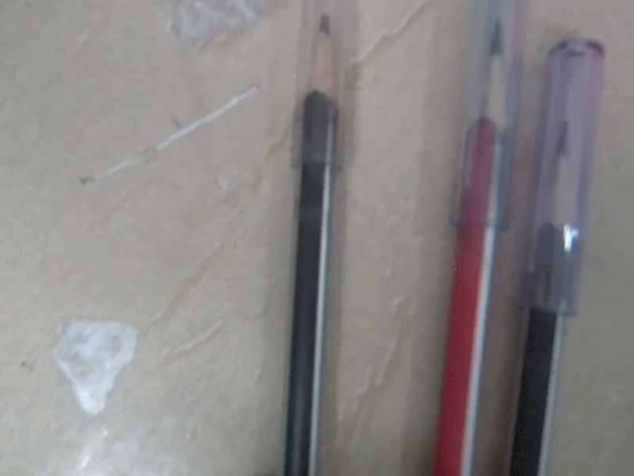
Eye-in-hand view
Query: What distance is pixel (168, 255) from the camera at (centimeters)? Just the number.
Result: 10.5
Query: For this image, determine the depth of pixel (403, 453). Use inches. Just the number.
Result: 3.9
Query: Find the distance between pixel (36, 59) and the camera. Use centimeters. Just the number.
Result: 11.1
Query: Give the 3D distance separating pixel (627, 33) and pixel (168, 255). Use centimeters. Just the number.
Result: 10.0
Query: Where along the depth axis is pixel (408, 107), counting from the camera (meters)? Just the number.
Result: 0.108
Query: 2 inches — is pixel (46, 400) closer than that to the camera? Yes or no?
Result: No
